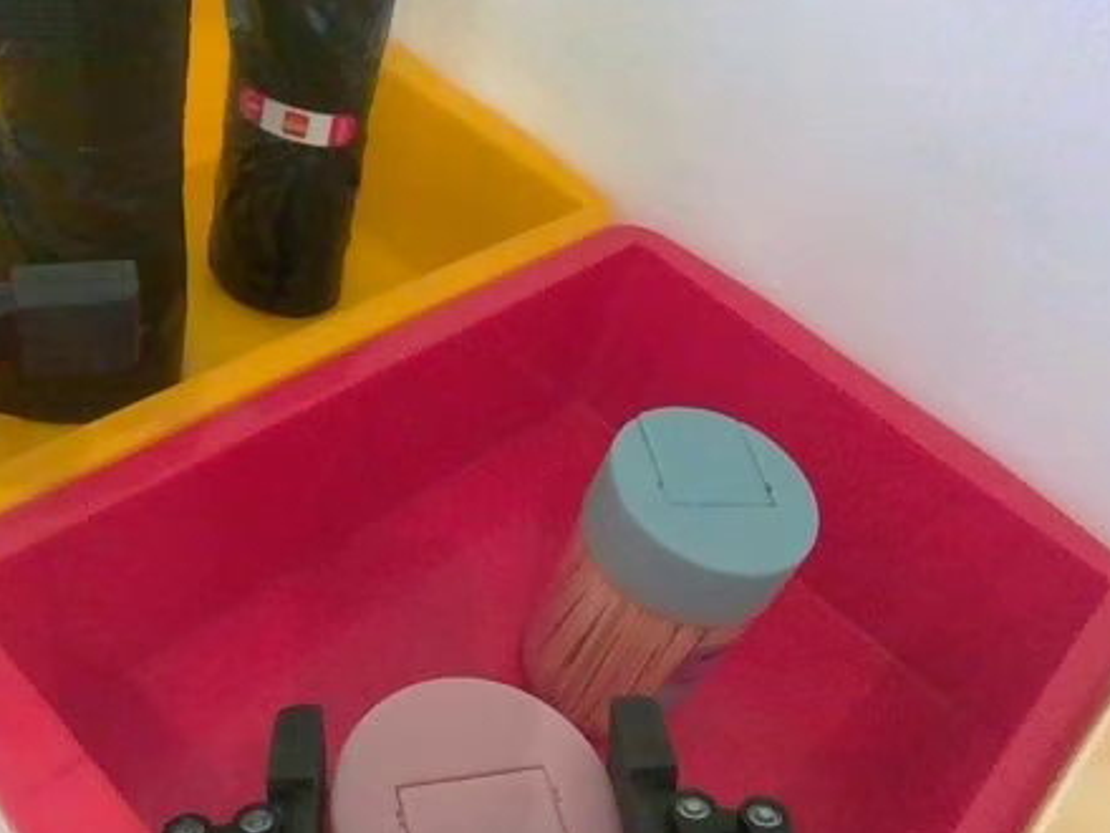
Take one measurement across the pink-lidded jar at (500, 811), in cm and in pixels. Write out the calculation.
Real size ≈ 4.2 cm
Opposite edges: (331, 811), (614, 811)
Apparent size = 614 - 331 = 283 px
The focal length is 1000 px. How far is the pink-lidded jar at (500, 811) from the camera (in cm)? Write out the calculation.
Depth = focal length · real size / apparent size = 1000 · 4.2 / 283 = 14.8 cm
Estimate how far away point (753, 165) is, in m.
0.289
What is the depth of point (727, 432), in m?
0.228
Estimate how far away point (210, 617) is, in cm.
26.1
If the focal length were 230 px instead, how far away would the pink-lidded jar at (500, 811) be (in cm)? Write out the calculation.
Depth = focal length · real size / apparent size = 230 · 4.2 / 283 = 3.4 cm
